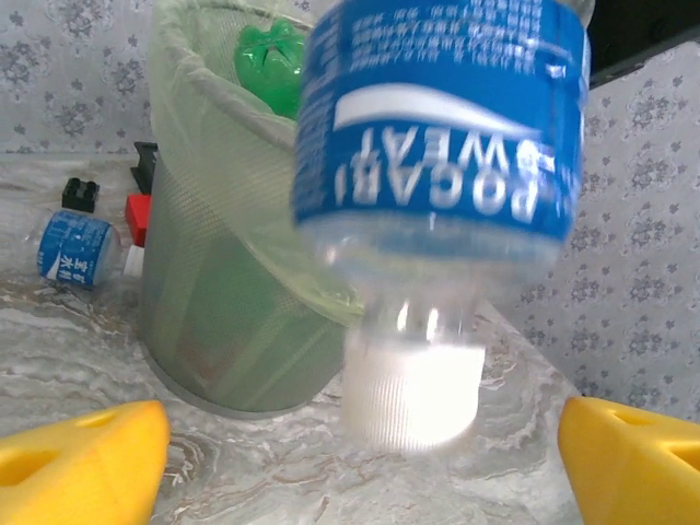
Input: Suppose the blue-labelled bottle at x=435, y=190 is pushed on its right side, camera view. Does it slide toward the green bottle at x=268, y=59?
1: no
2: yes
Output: 2
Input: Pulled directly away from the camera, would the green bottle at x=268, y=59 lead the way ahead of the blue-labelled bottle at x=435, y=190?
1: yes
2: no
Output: 1
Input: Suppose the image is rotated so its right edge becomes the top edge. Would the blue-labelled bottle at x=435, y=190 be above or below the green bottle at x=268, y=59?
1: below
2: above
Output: 2
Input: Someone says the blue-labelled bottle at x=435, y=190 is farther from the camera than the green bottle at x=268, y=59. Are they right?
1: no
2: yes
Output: 1
